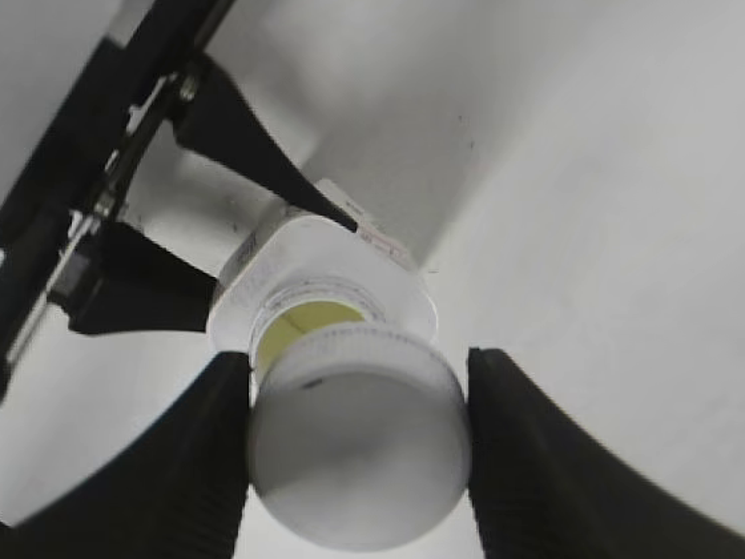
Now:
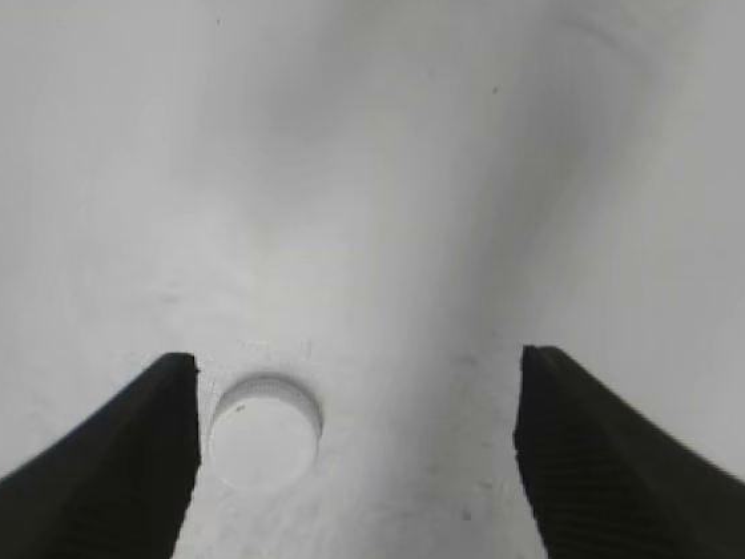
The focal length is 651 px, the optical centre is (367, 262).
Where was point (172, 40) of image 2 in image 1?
out of view
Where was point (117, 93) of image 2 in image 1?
out of view
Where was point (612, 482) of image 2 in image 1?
on the gripper
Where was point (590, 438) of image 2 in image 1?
on the gripper
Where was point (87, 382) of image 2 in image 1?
[610, 278]
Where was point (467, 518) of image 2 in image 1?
out of view
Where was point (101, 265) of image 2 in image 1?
[675, 193]
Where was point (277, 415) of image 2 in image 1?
out of view
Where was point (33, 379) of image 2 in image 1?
[573, 260]
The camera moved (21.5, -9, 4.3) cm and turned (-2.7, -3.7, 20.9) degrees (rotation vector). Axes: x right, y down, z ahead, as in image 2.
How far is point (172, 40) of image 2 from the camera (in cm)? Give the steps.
Match in image 1: out of view, so can't triangulate
Depth by eye ≈ 20.1 cm
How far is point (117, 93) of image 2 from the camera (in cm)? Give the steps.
Match in image 1: out of view, so can't triangulate
Depth by eye ≈ 20.6 cm
